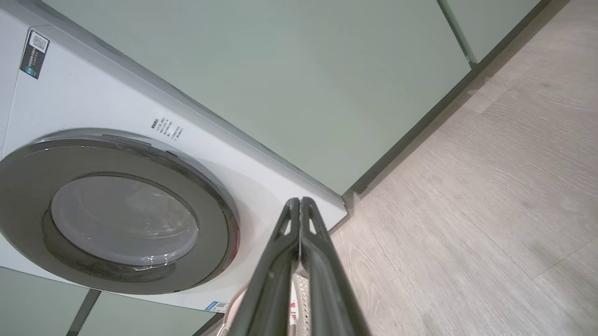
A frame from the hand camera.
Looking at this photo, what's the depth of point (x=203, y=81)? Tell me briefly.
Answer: The camera is separated from point (x=203, y=81) by 40.6 centimeters.
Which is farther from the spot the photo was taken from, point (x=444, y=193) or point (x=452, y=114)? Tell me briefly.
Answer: Given point (x=444, y=193) and point (x=452, y=114), the farther one from the lens is point (x=452, y=114).
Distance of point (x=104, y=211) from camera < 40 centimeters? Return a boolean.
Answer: false
